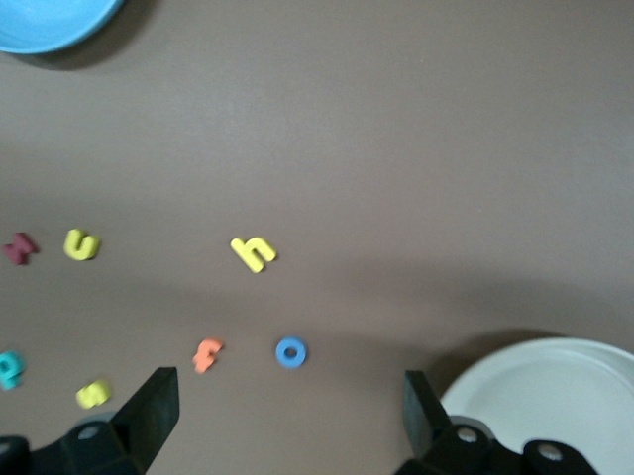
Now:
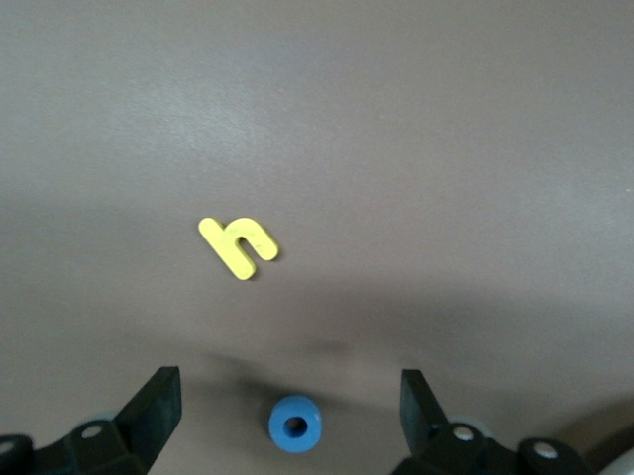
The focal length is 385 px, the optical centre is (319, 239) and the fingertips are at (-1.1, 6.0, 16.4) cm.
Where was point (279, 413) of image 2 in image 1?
[280, 346]
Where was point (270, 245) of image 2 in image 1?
[271, 253]
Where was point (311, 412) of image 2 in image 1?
[298, 345]
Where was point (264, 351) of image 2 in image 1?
[269, 310]
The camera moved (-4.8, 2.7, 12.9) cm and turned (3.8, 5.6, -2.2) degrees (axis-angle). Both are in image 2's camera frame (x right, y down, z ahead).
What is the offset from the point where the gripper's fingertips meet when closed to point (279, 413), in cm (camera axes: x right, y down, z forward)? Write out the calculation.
In image 1: (280, 346)
Lens distortion: small
Without the rotation = (280, 346) rotated by (-3.8, -5.6, 2.2) degrees = (235, 374)
Disparity in x = 235 - 279 = -44 px
Pixels from centre = 235 - 319 = -84 px
Depth = (focal length * move right - pixels from centre * move ahead) / disparity = (385 * (-4.8) - (-84) * 12.9) / (-44) = (-1848 - (-1083.6)) / (-44) = -764.4 / (-44) = 17.4 cm
Right of the camera = (x - centre x) * depth / focal length = (279 - 319) * 17.4 / 385 = -1.8 cm
Down from the camera = (y - centre y) * depth / focal length = (413 - 239) * 17.4 / 385 = 7.9 cm
From the fingertips = (right, down, depth) - fingertips = (-1.8, 7.9, 17.4) - (-1.1, 6.0, 16.4) = (-0.7, 1.9, 1.0) cm
Between the fingers? no
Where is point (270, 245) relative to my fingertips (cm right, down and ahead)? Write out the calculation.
In image 1: (271, 253)
Lens distortion: small
Without the rotation = (271, 253) rotated by (-3.8, -5.6, 2.2) degrees = (231, 277)
Disparity in x = 231 - 270 = -39 px
Pixels from centre = 231 - 319 = -88 px
Depth = (focal length * move right - pixels from centre * move ahead) / disparity = (385 * (-4.8) - (-88) * 12.9) / (-39) = (-1848 - (-1135.2)) / (-39) = -712.8 / (-39) = 18.3 cm
Right of the camera = (x - centre x) * depth / focal length = (270 - 319) * 18.3 / 385 = -2.3 cm
Down from the camera = (y - centre y) * depth / focal length = (245 - 239) * 18.3 / 385 = 0.3 cm
From the fingertips = (right, down, depth) - fingertips = (-2.3, 0.3, 18.3) - (-1.1, 6.0, 16.4) = (-1.2, -5.7, 1.9) cm
Between the fingers? no
